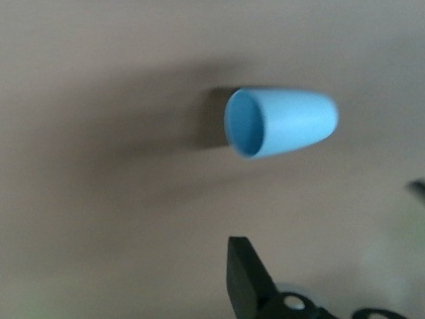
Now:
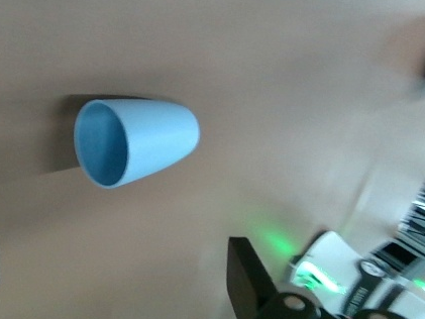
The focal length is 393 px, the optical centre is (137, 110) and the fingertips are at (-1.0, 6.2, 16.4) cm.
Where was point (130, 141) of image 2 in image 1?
[267, 123]
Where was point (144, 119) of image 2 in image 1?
[282, 105]
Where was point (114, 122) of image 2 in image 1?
[259, 109]
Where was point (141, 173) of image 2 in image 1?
[278, 149]
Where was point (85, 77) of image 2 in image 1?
[232, 72]
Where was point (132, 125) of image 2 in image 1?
[271, 110]
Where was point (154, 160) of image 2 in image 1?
[291, 140]
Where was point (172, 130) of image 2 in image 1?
[309, 115]
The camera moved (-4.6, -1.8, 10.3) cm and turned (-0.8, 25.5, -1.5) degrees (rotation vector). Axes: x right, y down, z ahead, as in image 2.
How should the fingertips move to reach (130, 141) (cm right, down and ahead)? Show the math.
Match in image 1: (267, 123)
Lens distortion: small
With the camera's turn undone = (267, 123) rotated by (0.8, -25.5, 1.5) degrees = (87, 118)
Disparity in x = 87 − 130 = -43 px
Pixels from centre = 87 − 137 = -50 px
Depth = (focal length × move right − pixels from centre × move ahead) ÷ disparity = (393 × (-4.6) − (-50) × 10.3) ÷ (-43) = (-1807.8 − (-515)) ÷ (-43) = -1292.8 ÷ (-43) = 30.1 cm
Right of the camera = (x − centre x) × depth ÷ focal length = (130 − 137) × 30.1 ÷ 393 = -0.5 cm
Down from the camera = (y − centre y) × depth ÷ focal length = (141 − 110) × 30.1 ÷ 393 = 2.4 cm
From the fingertips = (right, down, depth) − fingertips = (-0.5, 2.4, 30.1) − (-1.0, 6.2, 16.4) = (0.5, -3.8, 13.7) cm
If I closed now, would that point be between the fingertips? no
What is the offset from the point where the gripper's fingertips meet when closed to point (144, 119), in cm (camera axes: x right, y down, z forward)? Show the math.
Match in image 1: (282, 105)
Lens distortion: small
With the camera's turn undone = (282, 105) rotated by (0.8, -25.5, 1.5) degrees = (101, 101)
Disparity in x = 101 − 144 = -43 px
Pixels from centre = 101 − 137 = -36 px
Depth = (focal length × move right − pixels from centre × move ahead) ÷ disparity = (393 × (-4.6) − (-36) × 10.3) ÷ (-43) = (-1807.8 − (-370.8)) ÷ (-43) = -1437 ÷ (-43) = 33.4 cm
Right of the camera = (x − centre x) × depth ÷ focal length = (144 − 137) × 33.4 ÷ 393 = 0.6 cm
Down from the camera = (y − centre y) × depth ÷ focal length = (119 − 110) × 33.4 ÷ 393 = 0.8 cm
From the fingertips = (right, down, depth) − fingertips = (0.6, 0.8, 33.4) − (-1.0, 6.2, 16.4) = (1.6, -5.4, 17.0) cm
If I closed now, would that point be between the fingertips? no
